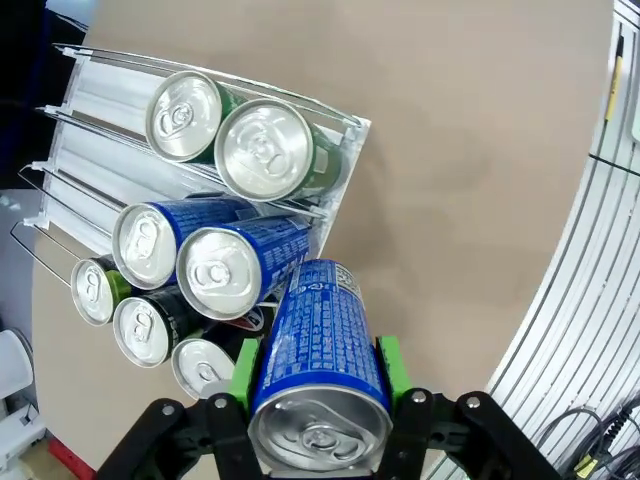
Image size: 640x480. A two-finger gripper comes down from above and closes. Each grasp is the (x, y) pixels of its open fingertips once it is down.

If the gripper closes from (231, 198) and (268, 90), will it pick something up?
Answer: Yes

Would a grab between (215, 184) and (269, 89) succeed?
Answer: Yes

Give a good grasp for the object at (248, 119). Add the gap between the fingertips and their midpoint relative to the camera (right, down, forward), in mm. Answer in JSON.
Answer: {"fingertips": [[219, 189], [263, 86]], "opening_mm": 67, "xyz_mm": [-48, -62, 204]}

